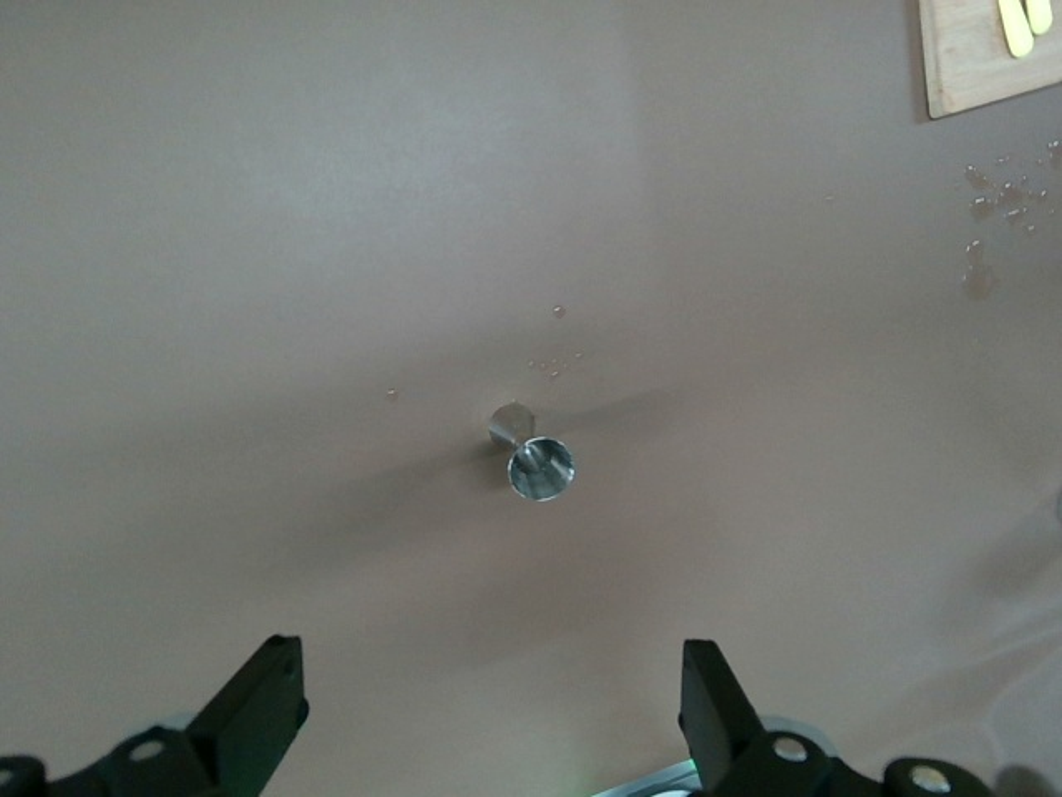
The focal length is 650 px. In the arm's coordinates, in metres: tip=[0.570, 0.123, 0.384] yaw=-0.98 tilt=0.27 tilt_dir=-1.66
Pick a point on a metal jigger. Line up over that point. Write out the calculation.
Metal jigger: pixel (540, 464)
Spot straight below the gripper: (423, 363)
Error right in the picture ≈ 0.077 m
Error up in the picture ≈ -0.061 m
Picture right, in the arm's axes = (cos(yaw), sin(yaw)) = (cos(-0.98), sin(-0.98)) = (0.557, -0.830)
Picture up, in the arm's axes = (-sin(yaw), cos(yaw)) = (0.830, 0.557)
Move = error right · picture right + error up · picture up = 0.077 · (0.557, -0.830) + (-0.061) · (0.830, 0.557) = (-0.008, -0.098) m
Target = tip + move = (0.570, 0.123) + (-0.008, -0.098) = (0.562, 0.025) m
Distance to move = √((-0.008)² + (-0.098)²) = 0.098 m
Lined up to begin with (within 0.02 m)? 0.098 ≥ 0.02, so no
